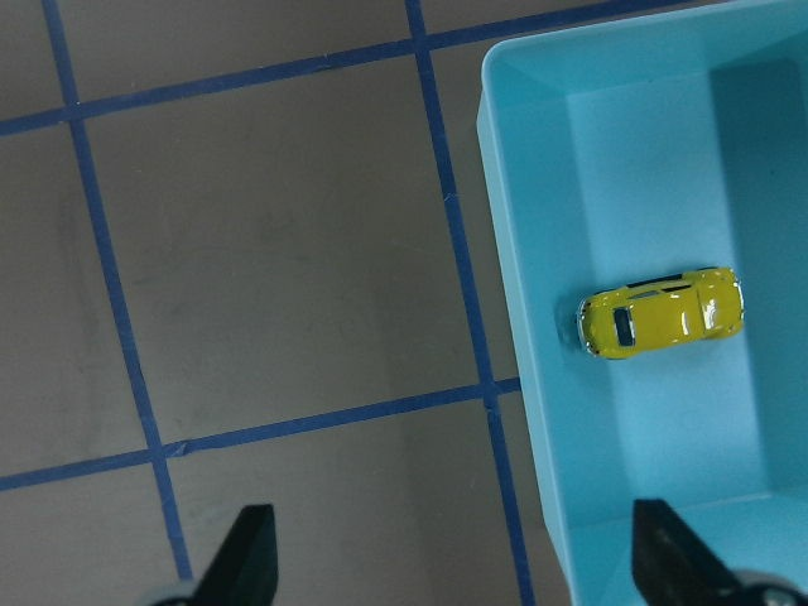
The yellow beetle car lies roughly 10.0 inches from the fingertips.
